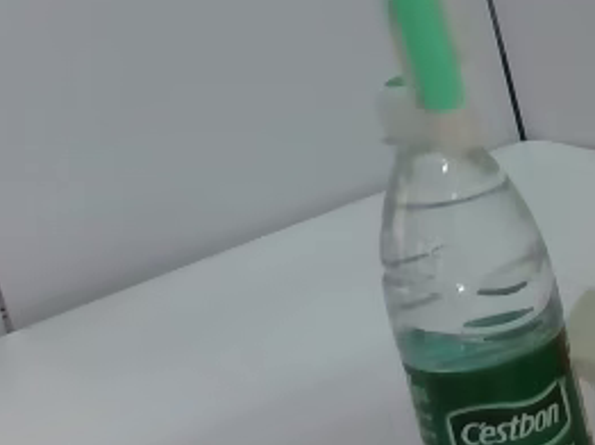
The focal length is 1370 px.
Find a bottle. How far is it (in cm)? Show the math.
Position in the image: (475, 305)
Opposite edges: (397, 347), (563, 307)
Size in the image = √((563 − 397)² + (347 − 307)²) = 171 px
True size ≈ 5.8 cm
Distance = focal length × true size / size in the image = 1370 × 5.8 / 171 = 46.5 cm
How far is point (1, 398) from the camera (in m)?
0.783
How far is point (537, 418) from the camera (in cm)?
46.2
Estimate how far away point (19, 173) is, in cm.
90.0
